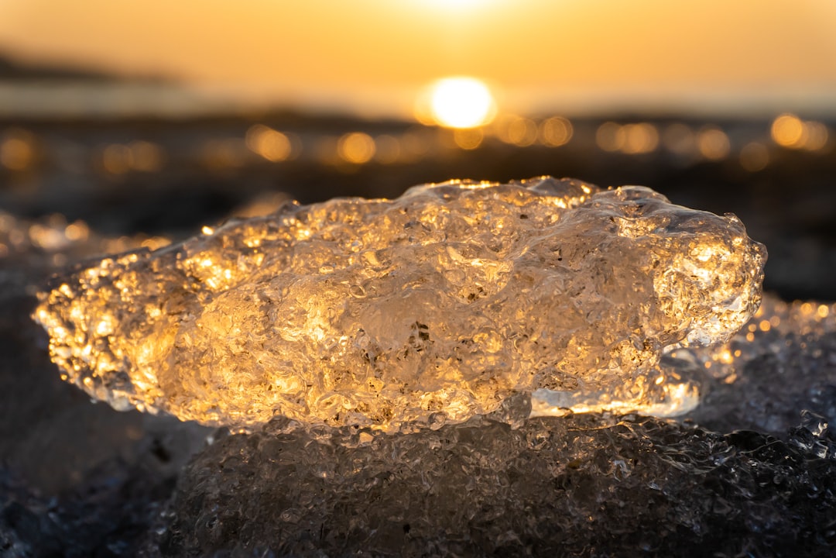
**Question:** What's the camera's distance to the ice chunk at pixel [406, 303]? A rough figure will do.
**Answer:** That's 32 centimeters.

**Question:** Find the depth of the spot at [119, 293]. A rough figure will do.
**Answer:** 33 centimeters or so.

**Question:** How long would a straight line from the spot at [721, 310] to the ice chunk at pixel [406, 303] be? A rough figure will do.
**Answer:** I get 9 centimeters.

